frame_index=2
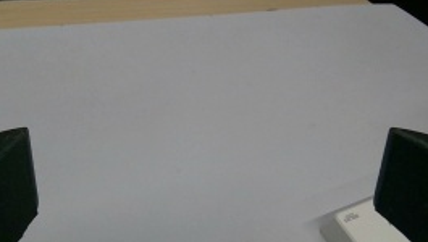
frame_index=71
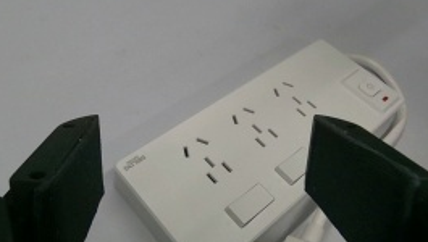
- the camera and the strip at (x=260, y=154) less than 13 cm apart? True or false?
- False
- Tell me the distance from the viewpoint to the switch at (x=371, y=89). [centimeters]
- 28.6 cm
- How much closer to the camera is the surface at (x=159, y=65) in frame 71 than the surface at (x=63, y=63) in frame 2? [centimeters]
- 5.3 cm
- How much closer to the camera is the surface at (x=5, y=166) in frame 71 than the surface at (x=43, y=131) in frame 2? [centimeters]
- 6.7 cm
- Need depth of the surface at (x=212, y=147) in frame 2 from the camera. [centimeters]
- 32.0 cm
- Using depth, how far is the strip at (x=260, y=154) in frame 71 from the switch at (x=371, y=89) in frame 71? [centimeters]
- 11.6 cm
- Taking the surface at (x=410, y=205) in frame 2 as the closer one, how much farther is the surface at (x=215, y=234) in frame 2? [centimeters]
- 17.5 cm
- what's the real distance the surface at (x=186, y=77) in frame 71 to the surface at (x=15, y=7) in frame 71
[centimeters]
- 17.1 cm
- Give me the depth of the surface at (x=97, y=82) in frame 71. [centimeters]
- 27.2 cm
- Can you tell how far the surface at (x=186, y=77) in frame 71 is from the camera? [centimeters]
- 29.4 cm
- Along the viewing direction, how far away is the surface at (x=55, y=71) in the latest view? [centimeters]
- 27.1 cm
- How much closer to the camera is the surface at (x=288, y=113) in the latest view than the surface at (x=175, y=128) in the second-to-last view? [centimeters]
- 6.8 cm
